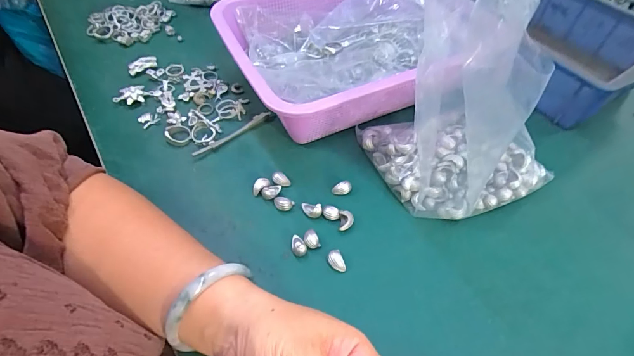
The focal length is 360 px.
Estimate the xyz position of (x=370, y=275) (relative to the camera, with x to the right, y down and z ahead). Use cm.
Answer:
(4.7, 8.5, 31.4)

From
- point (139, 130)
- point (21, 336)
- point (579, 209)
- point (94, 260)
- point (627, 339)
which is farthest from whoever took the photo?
point (139, 130)

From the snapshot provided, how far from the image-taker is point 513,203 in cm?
36.2

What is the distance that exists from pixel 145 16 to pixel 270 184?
35.5 centimetres

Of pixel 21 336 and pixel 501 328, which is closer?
pixel 21 336

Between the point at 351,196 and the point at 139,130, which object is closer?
the point at 351,196

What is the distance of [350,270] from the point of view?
31.6cm

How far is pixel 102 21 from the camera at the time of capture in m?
0.52

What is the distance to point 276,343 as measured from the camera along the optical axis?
0.638 feet

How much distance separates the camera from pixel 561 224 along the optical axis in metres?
0.35

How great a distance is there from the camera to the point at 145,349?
21.8cm

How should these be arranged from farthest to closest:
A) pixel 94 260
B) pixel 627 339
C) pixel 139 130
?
1. pixel 139 130
2. pixel 627 339
3. pixel 94 260

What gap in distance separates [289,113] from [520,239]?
0.806ft

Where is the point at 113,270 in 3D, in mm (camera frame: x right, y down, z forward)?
(-140, 64, 248)

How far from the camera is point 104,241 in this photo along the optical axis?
0.25 m

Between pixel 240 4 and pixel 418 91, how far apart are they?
242 mm

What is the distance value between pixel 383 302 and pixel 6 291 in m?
0.24

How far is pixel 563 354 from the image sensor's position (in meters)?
0.28

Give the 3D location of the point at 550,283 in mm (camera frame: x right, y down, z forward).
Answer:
(203, 92, 314)

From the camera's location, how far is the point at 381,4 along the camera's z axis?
1.484 feet

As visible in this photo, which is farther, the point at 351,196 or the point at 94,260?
the point at 351,196

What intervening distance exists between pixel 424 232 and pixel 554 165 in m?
0.18

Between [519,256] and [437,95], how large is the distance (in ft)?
0.55
